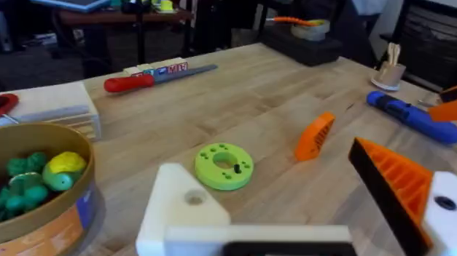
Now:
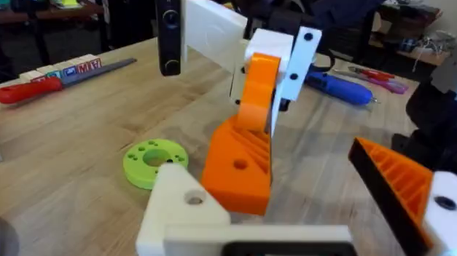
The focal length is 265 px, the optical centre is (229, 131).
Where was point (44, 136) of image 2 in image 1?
[135, 124]
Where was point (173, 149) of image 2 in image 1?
[240, 155]
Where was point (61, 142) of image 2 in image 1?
[147, 131]
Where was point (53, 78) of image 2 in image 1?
[148, 75]
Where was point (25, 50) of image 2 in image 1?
[122, 45]
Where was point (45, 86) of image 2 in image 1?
[141, 81]
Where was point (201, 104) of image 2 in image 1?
[271, 116]
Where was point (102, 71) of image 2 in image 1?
[187, 74]
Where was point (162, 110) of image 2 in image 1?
[234, 117]
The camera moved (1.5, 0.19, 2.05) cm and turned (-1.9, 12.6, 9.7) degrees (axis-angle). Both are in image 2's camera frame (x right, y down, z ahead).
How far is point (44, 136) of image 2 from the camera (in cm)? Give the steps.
In image 1: (135, 124)
Lens distortion: small
With the camera's turn undone = (135, 124) rotated by (1.9, -12.6, -9.7) degrees = (62, 137)
Disparity in x = 62 - 44 = 18 px
Pixels from centre = 62 - 229 = -167 px
Depth = (focal length * move right - pixels from centre * move ahead) / disparity = (265 * 1.5 - (-167) * 2.05) / 18 = (397.5 - (-342.35)) / 18 = 739.85 / 18 = 41.1 cm
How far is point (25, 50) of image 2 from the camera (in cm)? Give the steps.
In image 1: (122, 45)
Lens distortion: small
With the camera's turn undone = (122, 45) rotated by (1.9, -12.6, -9.7) degrees = (28, 50)
Disparity in x = 28 - 25 = 3 px, too small to triangulate
Depth ~ 258.9 cm
